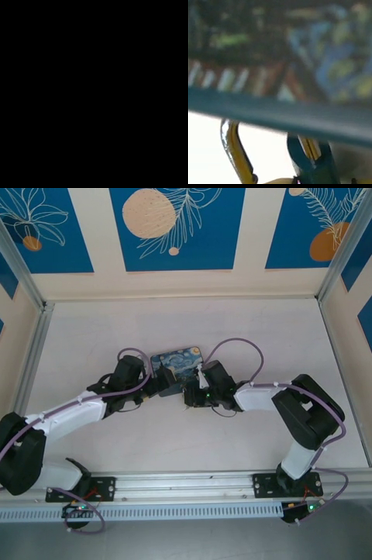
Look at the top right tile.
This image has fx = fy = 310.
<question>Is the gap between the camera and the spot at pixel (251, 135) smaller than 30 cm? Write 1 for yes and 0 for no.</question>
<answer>1</answer>
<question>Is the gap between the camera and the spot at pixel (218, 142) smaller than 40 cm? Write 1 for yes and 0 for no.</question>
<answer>1</answer>
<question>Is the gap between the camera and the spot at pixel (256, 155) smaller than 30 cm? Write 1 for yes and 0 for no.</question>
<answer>1</answer>
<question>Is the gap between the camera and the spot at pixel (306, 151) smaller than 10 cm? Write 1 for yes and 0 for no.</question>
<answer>1</answer>
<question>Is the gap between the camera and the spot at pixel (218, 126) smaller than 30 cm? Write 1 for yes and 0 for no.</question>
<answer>1</answer>
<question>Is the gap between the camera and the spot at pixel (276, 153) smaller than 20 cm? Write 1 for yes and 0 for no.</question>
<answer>1</answer>
